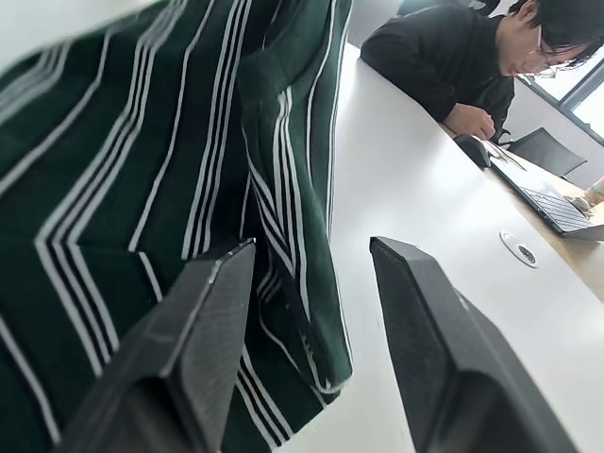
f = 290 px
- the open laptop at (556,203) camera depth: 71 cm.
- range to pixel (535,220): 59 cm.
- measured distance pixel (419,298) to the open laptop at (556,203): 89 cm.
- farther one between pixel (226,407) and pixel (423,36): Pixel (423,36).
